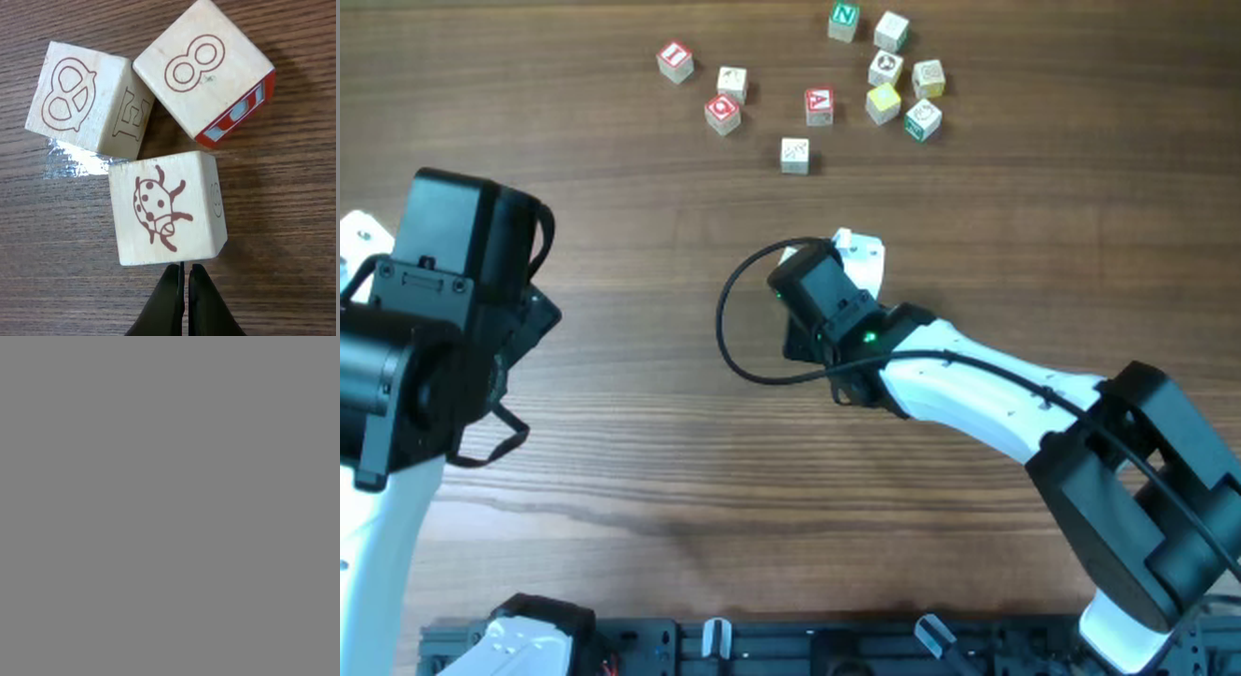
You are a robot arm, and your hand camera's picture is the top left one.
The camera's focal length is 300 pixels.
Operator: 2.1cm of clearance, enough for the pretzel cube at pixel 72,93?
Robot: no
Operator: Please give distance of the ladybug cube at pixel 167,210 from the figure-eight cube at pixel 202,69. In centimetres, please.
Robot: 4.1cm
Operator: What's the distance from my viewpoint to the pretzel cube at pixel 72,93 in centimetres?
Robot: 9.4cm
